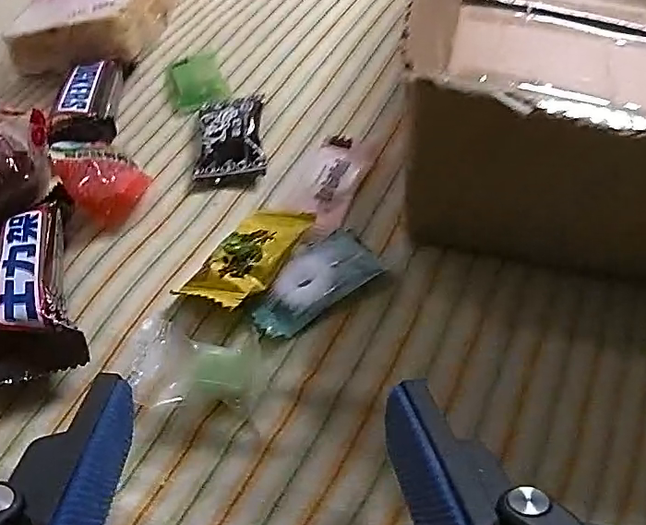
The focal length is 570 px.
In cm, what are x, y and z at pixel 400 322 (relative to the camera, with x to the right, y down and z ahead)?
(2.3, 1.8, 16.7)

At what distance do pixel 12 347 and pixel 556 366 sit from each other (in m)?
0.16

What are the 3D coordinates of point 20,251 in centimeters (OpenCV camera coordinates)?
(-9.7, -0.3, 16.5)

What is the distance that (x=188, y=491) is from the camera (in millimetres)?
137

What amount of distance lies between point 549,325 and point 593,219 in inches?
1.37

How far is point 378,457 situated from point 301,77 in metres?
0.17

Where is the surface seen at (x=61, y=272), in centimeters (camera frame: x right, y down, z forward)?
(-8.8, 0.4, 17.9)

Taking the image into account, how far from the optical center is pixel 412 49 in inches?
6.15

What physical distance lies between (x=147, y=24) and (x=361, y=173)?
0.504ft

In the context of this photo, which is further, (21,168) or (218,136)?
(218,136)

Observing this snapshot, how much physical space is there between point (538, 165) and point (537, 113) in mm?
18

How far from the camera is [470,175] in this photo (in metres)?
0.15

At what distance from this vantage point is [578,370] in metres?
0.15

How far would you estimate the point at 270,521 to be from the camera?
0.13m

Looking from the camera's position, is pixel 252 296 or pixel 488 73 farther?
pixel 488 73

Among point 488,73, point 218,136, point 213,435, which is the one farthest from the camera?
point 488,73

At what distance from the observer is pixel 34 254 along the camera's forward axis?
16.5 cm

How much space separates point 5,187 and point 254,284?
99 millimetres

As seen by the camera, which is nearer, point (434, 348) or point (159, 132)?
point (434, 348)

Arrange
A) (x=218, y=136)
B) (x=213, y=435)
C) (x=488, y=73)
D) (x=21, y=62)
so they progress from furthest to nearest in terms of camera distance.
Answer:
(x=21, y=62) > (x=488, y=73) > (x=218, y=136) > (x=213, y=435)

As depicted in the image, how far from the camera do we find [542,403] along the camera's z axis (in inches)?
5.80

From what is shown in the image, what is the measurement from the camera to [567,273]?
0.17 metres

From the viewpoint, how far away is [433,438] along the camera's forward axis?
95mm
